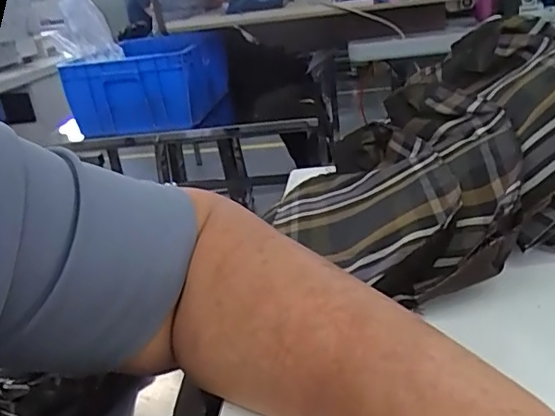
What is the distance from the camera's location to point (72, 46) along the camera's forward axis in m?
1.616

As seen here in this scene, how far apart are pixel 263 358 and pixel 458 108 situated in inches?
12.15

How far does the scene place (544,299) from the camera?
0.366 metres

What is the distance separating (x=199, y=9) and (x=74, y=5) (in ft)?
1.396

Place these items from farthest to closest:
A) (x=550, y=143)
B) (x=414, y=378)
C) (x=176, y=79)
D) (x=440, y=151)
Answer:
(x=176, y=79), (x=440, y=151), (x=550, y=143), (x=414, y=378)

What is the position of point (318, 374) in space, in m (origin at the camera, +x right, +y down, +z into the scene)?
(0.017, 0.068, 0.227)

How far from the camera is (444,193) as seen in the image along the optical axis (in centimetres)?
39.5

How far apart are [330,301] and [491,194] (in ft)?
0.636

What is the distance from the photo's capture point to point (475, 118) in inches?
18.24

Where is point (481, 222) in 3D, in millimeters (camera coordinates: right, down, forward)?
(136, 10, 372)

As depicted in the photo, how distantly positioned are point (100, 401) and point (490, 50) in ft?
1.883

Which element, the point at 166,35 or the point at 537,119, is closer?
the point at 537,119

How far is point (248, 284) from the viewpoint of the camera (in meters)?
0.269

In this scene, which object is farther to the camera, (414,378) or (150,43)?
(150,43)

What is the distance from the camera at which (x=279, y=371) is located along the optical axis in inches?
9.59

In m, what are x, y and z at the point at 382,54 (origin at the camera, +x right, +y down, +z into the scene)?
(0.301, -0.442, 1.608)

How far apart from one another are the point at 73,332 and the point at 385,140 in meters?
0.328

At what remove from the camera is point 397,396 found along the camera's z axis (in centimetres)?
20.0

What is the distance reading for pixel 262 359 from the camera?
24.9 centimetres

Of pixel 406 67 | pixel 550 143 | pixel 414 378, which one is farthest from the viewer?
pixel 406 67

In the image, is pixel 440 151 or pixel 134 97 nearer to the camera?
pixel 440 151

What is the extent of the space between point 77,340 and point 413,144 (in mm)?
322

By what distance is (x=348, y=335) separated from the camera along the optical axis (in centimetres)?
22.9
